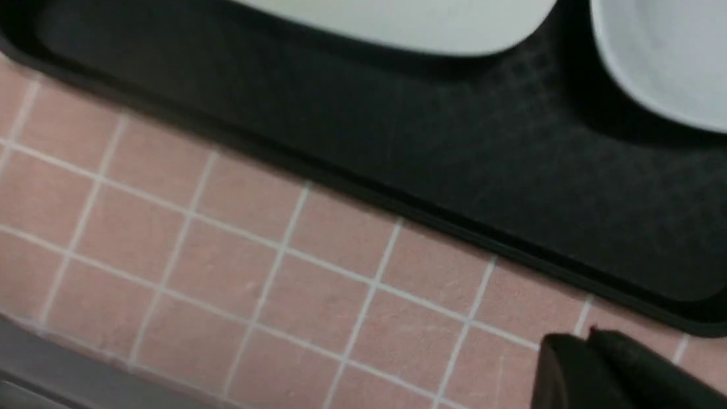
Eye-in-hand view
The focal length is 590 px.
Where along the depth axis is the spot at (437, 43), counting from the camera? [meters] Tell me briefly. The camera sees the spot at (437, 43) at a depth of 0.287 meters.
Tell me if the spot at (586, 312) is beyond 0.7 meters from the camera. no
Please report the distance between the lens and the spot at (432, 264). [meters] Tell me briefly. From where the picture was taken, the spot at (432, 264) is about 0.295 meters away.
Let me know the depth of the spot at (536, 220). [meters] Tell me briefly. In this image, the depth of the spot at (536, 220) is roughly 0.294 meters.
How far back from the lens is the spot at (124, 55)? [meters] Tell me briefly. In this image, the depth of the spot at (124, 55) is roughly 0.300 meters.
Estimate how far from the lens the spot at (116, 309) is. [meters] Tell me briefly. Along the camera's viewing axis, the spot at (116, 309) is 0.296 meters out.
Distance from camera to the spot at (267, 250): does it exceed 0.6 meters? no
